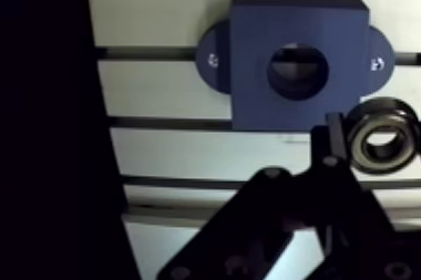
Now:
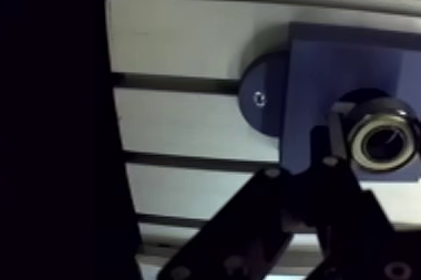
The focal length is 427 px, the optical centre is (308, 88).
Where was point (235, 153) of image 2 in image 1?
[199, 113]
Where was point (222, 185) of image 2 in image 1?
[191, 143]
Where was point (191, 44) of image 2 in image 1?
[157, 19]
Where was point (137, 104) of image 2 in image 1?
[118, 74]
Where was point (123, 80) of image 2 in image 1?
[105, 53]
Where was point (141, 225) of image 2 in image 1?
[126, 187]
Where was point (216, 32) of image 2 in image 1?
[176, 8]
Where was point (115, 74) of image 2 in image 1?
[99, 49]
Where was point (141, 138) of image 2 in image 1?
[122, 104]
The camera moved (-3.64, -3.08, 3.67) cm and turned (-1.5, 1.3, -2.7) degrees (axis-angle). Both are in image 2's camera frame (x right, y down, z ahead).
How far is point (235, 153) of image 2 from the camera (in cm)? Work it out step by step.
Same point in image 1: (199, 113)
Lens distortion: small
Without the rotation = (199, 113) rotated by (1.5, -1.3, 2.7) degrees = (188, 97)
Disparity in y = 97 - 153 = -56 px
Pixels from centre = 97 - 88 = 9 px
Depth = (focal length × move down - pixels from centre × move ahead) / disparity = (427 × (-3.08) - 9 × 3.67) / (-56) = (-1315.16 - 33.03) / (-56) = -1348.19 / (-56) = 24.1 cm
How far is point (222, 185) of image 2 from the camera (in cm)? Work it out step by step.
Same point in image 1: (191, 143)
Lens distortion: small
Without the rotation = (191, 143) rotated by (1.5, -1.3, 2.7) degrees = (179, 126)
Disparity in y = 126 - 185 = -59 px
Pixels from centre = 126 - 88 = 38 px
Depth = (focal length × move down - pixels from centre × move ahead) / disparity = (427 × (-3.08) - 38 × 3.67) / (-59) = (-1315.16 - 139.46) / (-59) = -1454.62 / (-59) = 24.7 cm
